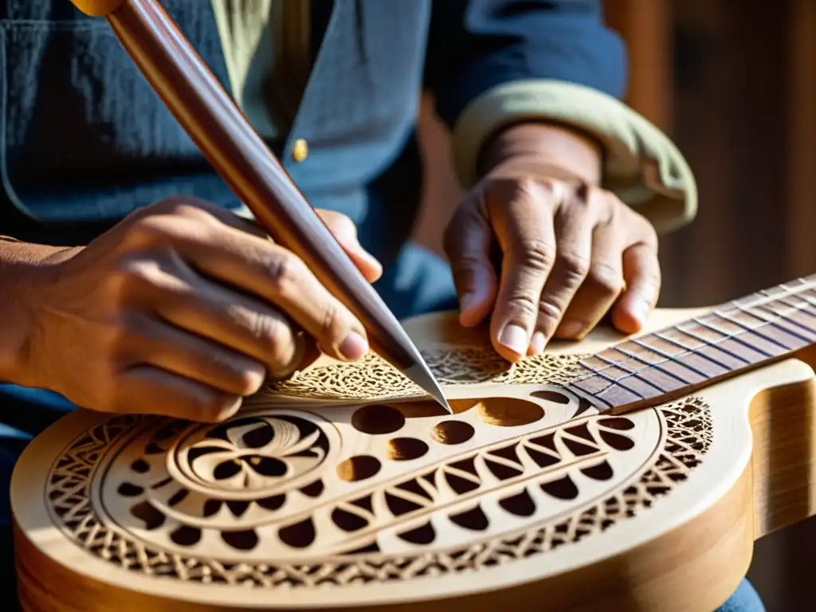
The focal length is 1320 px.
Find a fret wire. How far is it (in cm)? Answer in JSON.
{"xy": [656, 364], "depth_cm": 58.2}
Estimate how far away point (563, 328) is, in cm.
63.0
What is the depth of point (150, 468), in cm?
51.3
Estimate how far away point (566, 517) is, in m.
0.472
